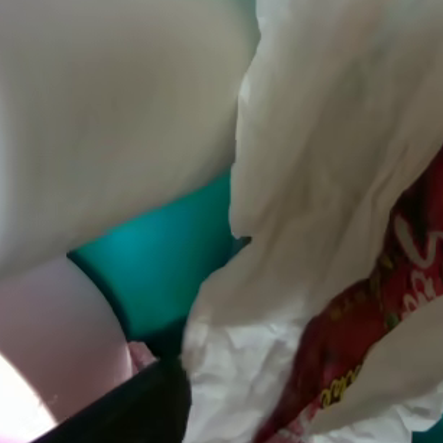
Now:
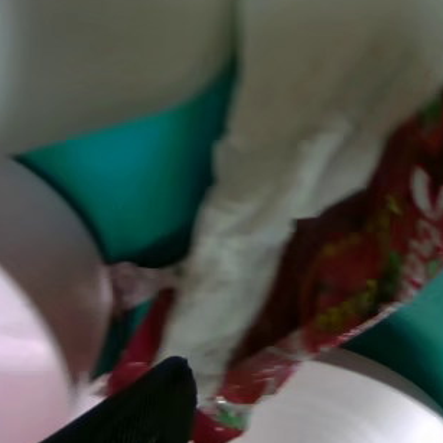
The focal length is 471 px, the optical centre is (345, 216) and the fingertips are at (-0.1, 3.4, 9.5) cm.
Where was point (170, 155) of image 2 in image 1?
[191, 236]
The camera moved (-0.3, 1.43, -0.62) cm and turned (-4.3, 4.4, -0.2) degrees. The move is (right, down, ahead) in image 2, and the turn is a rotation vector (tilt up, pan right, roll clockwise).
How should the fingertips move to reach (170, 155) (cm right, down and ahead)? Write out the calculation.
Same point in image 1: (191, 236)
Lens distortion: small
Without the rotation = (191, 236) rotated by (4.3, -4.4, 0.2) degrees = (150, 200)
Shift in y = 200 − 155 = 45 px
Pixels from centre = 200 − 216 = -16 px
Depth = (focal length × move down − pixels from centre × move ahead) / shift = (471 × 1.43 − (-16) × (-0.62)) / 45 = (673.53 − 9.92) / 45 = 663.61 / 45 = 14.7 cm
Right of the camera = (x − centre x) × depth / focal length = (170 − 345) × 14.7 / 471 = -5.5 cm
Down from the camera = (y − centre y) × depth / focal length = (155 − 216) × 14.7 / 471 = -1.9 cm
From the fingertips = (right, down, depth) − fingertips = (-5.5, -1.9, 14.7) − (-0.1, 3.4, 9.5) = (-5.4, -5.3, 5.2) cm
Is that point where the fingertips would close? no
